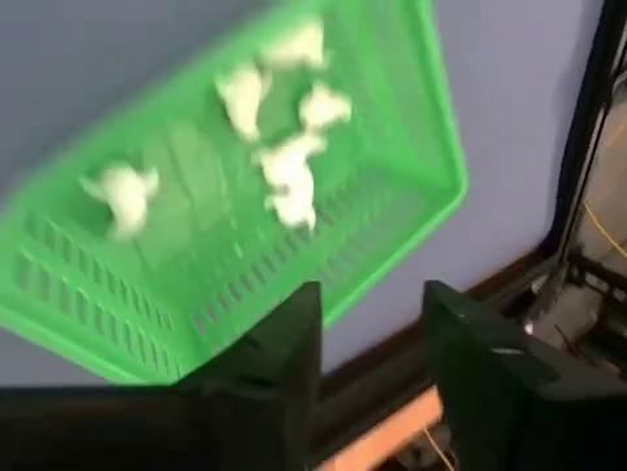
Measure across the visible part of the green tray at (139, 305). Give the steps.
Physical span ~ 15.3 cm
Opposite edges: (37, 344), (443, 69)
Span in pixels = sqrt((443 - 37)**2 + (344 - 69)**2) = 490 px
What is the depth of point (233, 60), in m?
0.157
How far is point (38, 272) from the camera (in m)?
0.126
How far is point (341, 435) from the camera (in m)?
0.320
